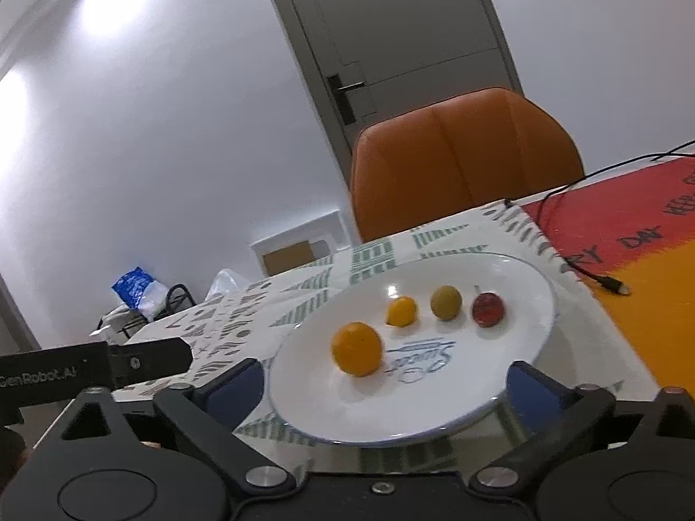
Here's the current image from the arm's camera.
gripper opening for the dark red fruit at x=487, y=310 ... 24 mm.
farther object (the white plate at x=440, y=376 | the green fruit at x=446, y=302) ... The green fruit.
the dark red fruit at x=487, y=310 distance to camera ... 277 mm.
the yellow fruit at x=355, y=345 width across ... 39 mm.
